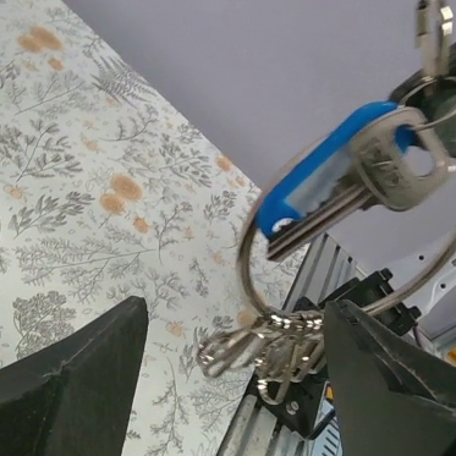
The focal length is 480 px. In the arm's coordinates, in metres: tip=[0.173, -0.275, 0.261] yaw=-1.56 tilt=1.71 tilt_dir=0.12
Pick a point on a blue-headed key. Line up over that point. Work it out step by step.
Blue-headed key: pixel (357, 170)
Going straight down, the gripper lands at: (233, 310)
Offset right in the image ≈ -0.006 m (as if seen from straight overhead; perspective puts the point's pixel right of the landing spot)
Offset up in the image ≈ -0.001 m
Image right, in the arm's axes = (cos(yaw), sin(yaw)) = (cos(-1.56), sin(-1.56)) = (0.011, -1.000)
Image up, in the arm's axes = (-sin(yaw), cos(yaw)) = (1.000, 0.011)
Move = offset right · image right + offset up · image up = -0.006 · (0.011, -1.000) + (-0.001) · (1.000, 0.011) = (-0.001, 0.006) m
New position = tip + move = (0.173, -0.275) + (-0.001, 0.006) = (0.172, -0.269) m
Length of the move = √((-0.001)² + 0.006²) = 0.006 m
Lined up already (within 0.02 m)? 0.006 < 0.02, so yes
